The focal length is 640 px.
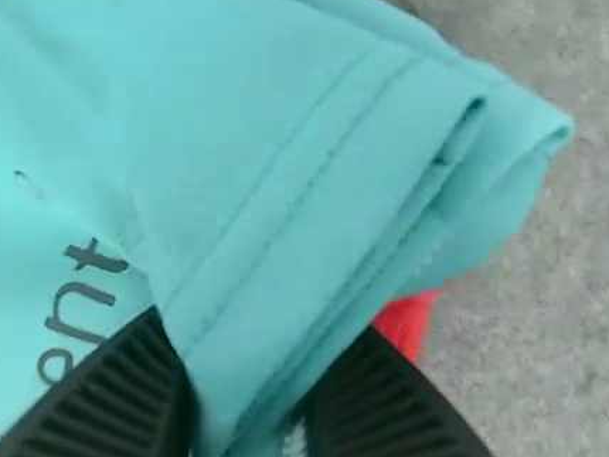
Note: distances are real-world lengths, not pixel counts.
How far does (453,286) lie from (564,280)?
44mm

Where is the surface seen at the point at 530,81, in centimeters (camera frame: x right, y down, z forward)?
(9.1, -5.9, 25.5)

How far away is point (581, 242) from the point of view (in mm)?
257

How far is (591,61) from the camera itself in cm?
25.6

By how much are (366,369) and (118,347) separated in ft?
0.13

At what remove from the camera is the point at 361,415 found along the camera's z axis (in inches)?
3.77

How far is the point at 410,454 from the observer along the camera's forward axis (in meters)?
0.09

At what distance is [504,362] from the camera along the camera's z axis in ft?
0.84

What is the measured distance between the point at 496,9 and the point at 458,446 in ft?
0.69

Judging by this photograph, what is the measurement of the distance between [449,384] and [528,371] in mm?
32

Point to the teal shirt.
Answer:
(186, 130)

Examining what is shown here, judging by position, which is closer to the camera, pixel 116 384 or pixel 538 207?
pixel 116 384

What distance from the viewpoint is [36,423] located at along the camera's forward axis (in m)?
0.09

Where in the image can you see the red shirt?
[405, 323]

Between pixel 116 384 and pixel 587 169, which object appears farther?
pixel 587 169

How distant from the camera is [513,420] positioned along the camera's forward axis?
257mm

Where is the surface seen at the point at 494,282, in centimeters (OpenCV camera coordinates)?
(7.5, 2.1, 25.5)

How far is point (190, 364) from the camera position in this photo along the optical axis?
0.11 m
